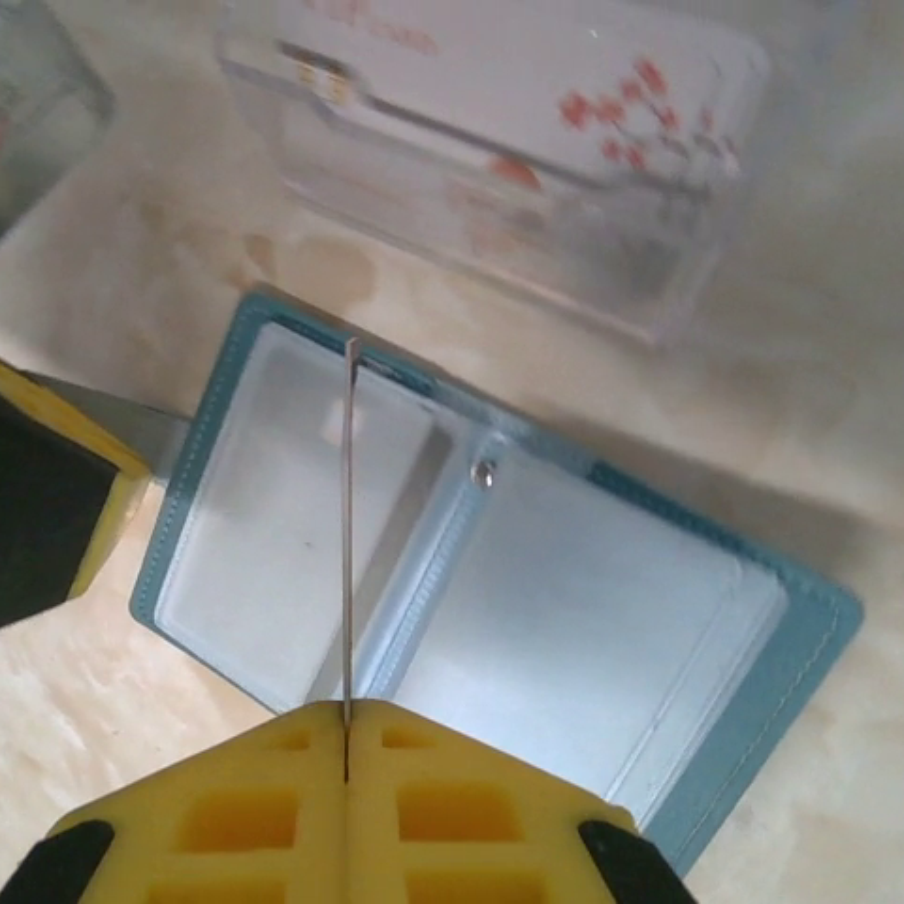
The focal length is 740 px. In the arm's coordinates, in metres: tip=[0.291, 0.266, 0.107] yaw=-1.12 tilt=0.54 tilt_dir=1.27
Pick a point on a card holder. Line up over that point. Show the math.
Card holder: at (547, 607)
Going straight down, the gripper lands at: (493, 582)
Offset right in the picture ≈ 0.013 m
Offset up in the picture ≈ -0.004 m
Picture right, in the arm's axes = (cos(yaw), sin(yaw)) = (cos(-1.12), sin(-1.12)) = (0.436, -0.900)
Picture up, in the arm's axes = (-sin(yaw), cos(yaw)) = (0.900, 0.436)
Move = offset right × picture right + offset up × picture up = 0.013 × (0.436, -0.900) + (-0.004) × (0.900, 0.436) = (0.002, -0.013) m
Goal = tip + move = (0.291, 0.266) + (0.002, -0.013) = (0.293, 0.253) m
Length of the move = √(0.002² + (-0.013)²) = 0.013 m
Lined up before the move (within 0.02 m)? 0.013 < 0.02, so yes
